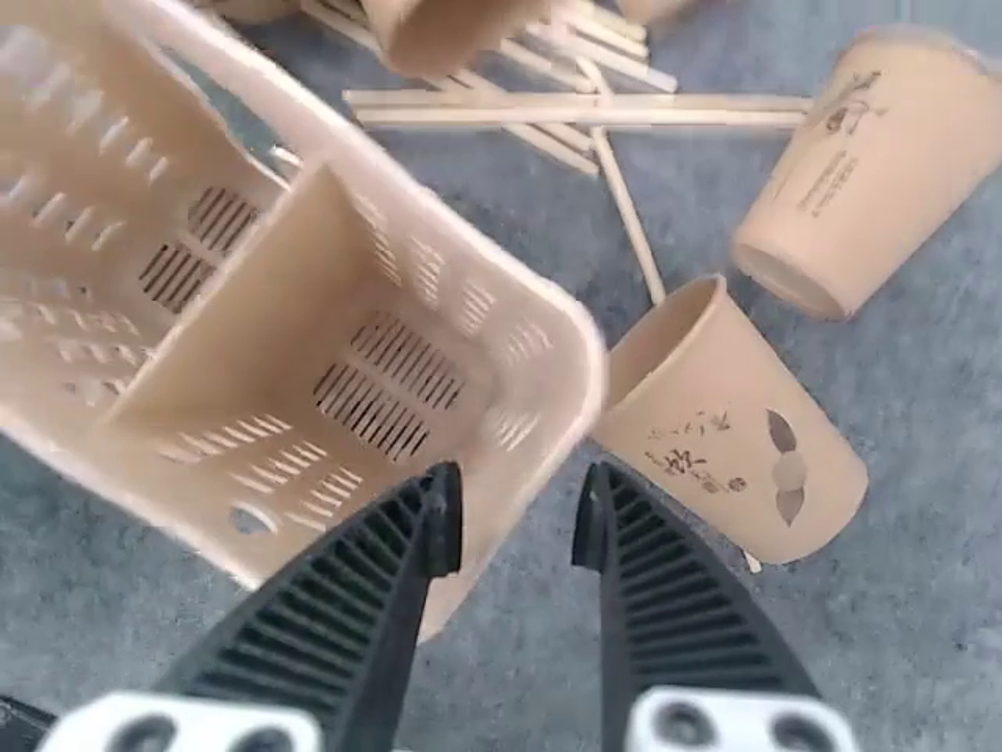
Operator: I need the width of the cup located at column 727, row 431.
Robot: about 5.9 cm
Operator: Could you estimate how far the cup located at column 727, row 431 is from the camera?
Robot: about 22.4 cm
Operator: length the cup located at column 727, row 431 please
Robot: about 10.6 cm
